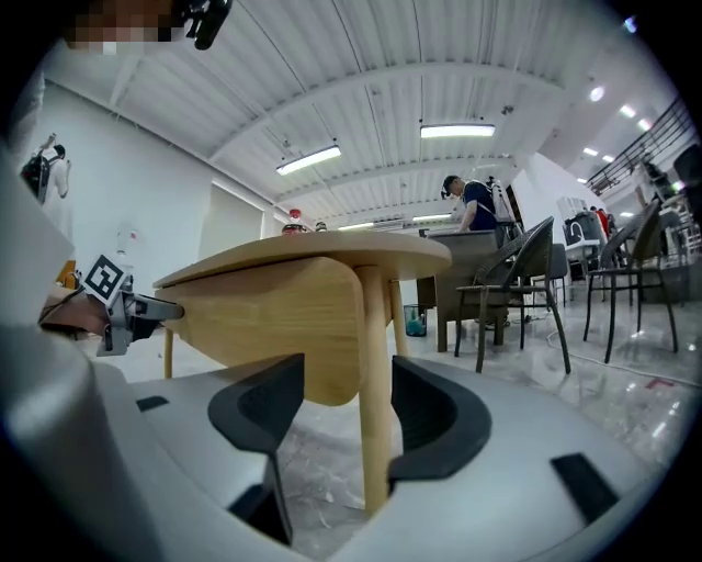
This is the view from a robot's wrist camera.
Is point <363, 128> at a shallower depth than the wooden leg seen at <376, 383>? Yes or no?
no

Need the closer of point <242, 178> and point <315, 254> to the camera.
point <315, 254>

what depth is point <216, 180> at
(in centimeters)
241cm

